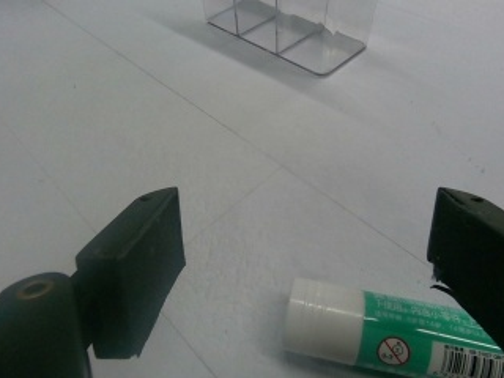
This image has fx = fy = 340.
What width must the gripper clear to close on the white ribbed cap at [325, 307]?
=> Best guess: 1.0 inches.
